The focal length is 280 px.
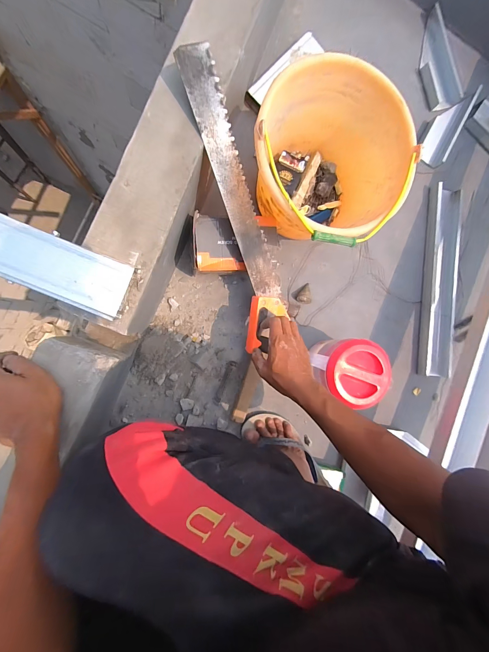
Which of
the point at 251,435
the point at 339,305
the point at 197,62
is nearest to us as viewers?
the point at 197,62

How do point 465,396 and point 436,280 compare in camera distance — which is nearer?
point 465,396

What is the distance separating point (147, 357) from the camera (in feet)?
2.03

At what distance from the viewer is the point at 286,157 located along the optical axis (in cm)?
65.0

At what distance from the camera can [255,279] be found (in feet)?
1.88

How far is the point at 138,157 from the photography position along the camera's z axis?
0.42m

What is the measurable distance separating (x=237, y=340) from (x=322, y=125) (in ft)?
1.65

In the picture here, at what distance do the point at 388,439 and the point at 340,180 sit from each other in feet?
1.94

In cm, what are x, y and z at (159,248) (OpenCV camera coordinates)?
(-13.0, -11.8, 43.1)

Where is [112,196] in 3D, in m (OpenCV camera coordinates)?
(-0.196, -0.192, 0.418)

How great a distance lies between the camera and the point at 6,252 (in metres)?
0.36

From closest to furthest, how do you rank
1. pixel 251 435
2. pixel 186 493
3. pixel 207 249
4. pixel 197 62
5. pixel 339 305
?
pixel 186 493
pixel 197 62
pixel 207 249
pixel 251 435
pixel 339 305

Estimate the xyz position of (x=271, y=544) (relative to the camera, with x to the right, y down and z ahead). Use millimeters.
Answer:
(26, 205, 265)

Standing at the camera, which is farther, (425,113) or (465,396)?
(425,113)

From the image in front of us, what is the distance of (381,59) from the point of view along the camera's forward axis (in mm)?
779

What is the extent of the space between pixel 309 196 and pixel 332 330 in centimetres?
33.4

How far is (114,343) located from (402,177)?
618 millimetres

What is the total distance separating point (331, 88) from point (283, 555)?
2.373 feet

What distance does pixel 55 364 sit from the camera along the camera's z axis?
0.40 meters

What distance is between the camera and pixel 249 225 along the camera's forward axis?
1.748ft

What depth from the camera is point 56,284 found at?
371 mm

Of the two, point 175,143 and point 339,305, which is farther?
point 339,305

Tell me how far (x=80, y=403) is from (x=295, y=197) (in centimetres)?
59.7
